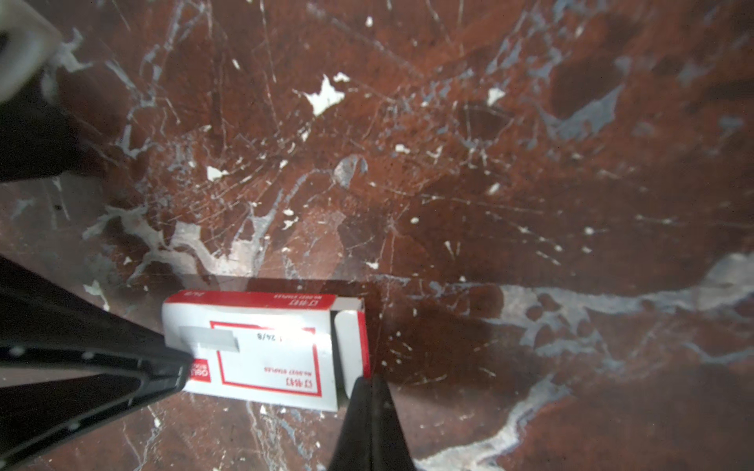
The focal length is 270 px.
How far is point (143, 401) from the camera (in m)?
0.100
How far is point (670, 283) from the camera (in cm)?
7.8
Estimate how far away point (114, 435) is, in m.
0.146
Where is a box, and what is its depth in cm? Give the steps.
Location: (276, 347)
Edges: (264, 402), (267, 292)
Size in the image = sqrt((267 - 264)^2 + (402 - 292)^2) = 110 px
Physical size ≈ 4.0 cm
Depth = focal length * physical size / size in the image = 270 * 4.0 / 110 = 9.8 cm
